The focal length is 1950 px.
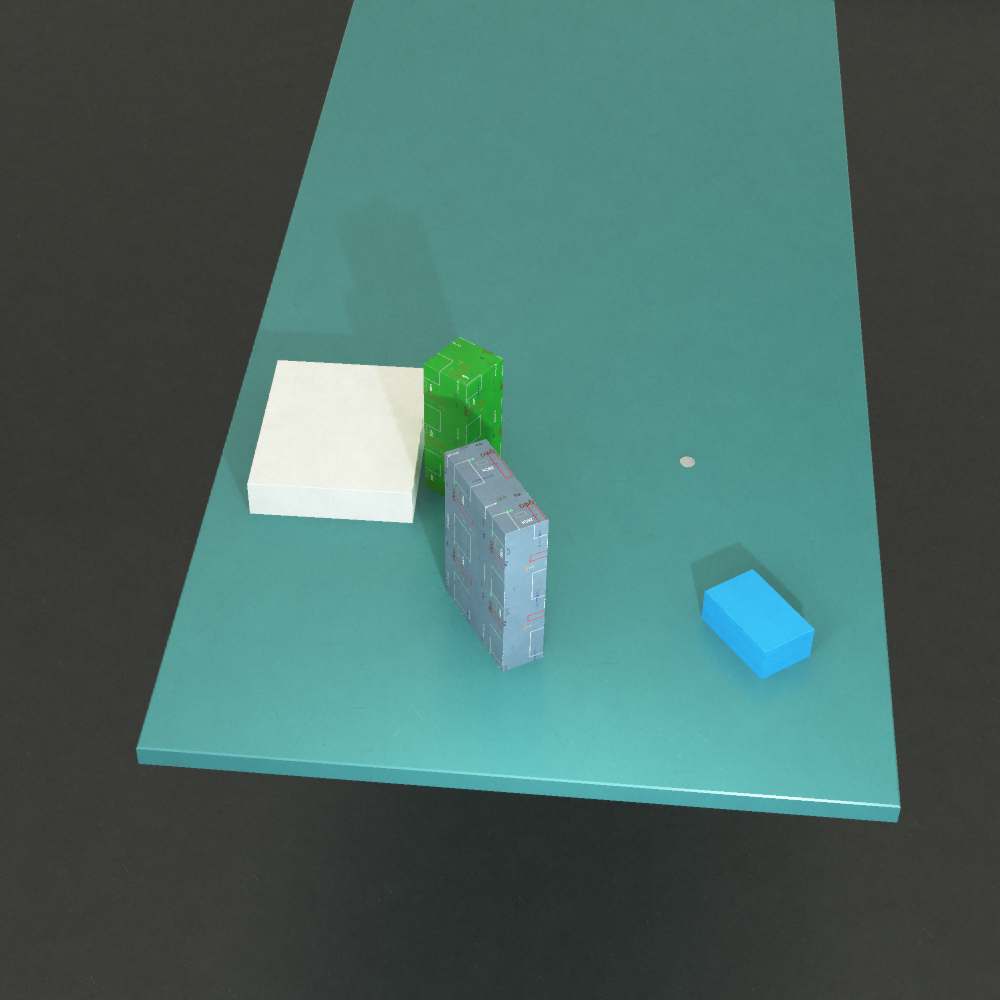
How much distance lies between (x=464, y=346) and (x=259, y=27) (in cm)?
309.6

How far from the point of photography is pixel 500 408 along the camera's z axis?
97.38 inches

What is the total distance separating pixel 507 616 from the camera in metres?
2.250

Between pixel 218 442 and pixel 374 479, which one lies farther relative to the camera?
pixel 218 442

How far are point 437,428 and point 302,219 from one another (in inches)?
26.36

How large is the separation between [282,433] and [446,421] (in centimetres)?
23.8

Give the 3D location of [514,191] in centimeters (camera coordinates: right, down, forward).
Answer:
(2.3, -48.4, 306.3)

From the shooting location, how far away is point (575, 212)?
3022mm

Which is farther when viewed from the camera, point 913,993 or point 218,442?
point 218,442

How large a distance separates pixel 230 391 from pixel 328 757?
2.027m

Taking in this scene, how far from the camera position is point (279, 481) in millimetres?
2476

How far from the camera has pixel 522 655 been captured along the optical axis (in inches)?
90.89

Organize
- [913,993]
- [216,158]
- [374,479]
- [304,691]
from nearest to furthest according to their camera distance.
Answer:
[304,691] → [374,479] → [913,993] → [216,158]

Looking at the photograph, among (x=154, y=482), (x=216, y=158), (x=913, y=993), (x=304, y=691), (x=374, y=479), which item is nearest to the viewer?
(x=304, y=691)

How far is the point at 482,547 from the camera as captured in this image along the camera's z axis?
224.1 cm

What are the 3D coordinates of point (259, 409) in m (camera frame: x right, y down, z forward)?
(-0.328, -0.123, 2.661)

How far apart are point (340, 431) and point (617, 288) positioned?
1.807ft

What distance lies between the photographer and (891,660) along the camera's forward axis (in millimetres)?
3589

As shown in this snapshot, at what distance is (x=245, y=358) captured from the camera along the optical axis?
4.217m

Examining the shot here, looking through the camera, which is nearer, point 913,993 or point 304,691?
point 304,691

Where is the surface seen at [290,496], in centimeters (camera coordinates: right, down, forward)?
(-26.7, -0.4, 248.2)

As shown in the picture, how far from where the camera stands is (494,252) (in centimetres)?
294.1

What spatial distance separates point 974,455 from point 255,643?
2121 mm
